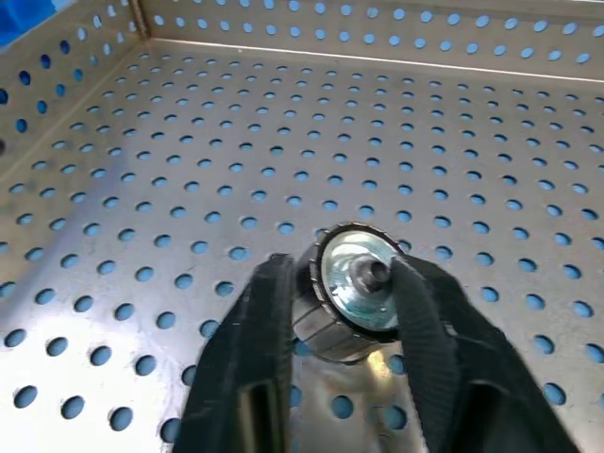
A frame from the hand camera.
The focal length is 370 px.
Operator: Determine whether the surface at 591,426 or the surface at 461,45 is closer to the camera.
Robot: The surface at 591,426
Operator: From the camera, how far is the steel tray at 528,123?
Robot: 0.195 m
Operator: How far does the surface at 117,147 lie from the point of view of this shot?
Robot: 0.182 m
